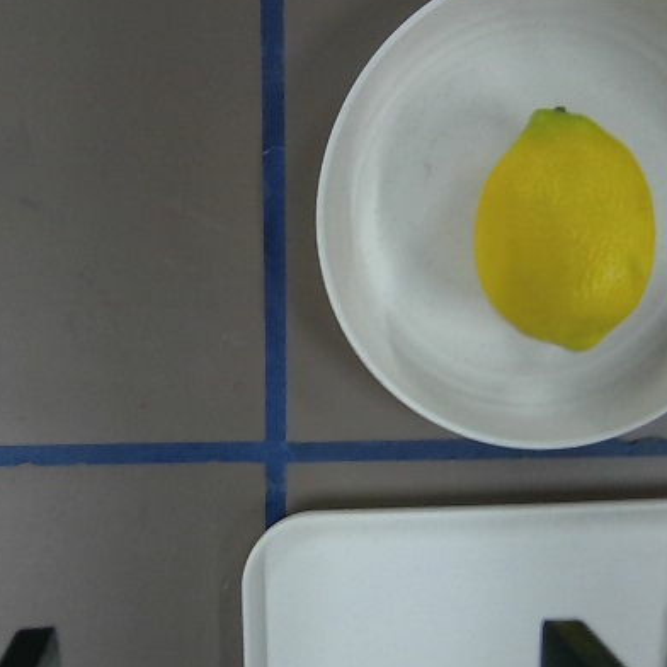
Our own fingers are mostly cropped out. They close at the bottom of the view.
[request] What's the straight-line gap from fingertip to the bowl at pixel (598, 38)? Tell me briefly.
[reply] 11.8 inches.
